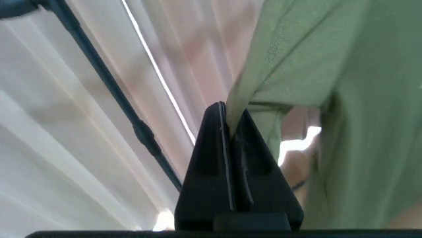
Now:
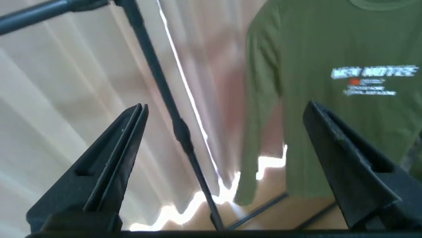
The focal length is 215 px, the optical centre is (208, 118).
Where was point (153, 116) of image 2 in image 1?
hidden
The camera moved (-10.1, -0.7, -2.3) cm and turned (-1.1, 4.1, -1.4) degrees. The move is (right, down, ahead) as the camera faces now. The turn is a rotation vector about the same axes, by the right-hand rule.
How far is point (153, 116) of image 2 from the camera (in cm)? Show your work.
Match in image 1: hidden, so can't triangulate
Depth ≈ 65.5 cm
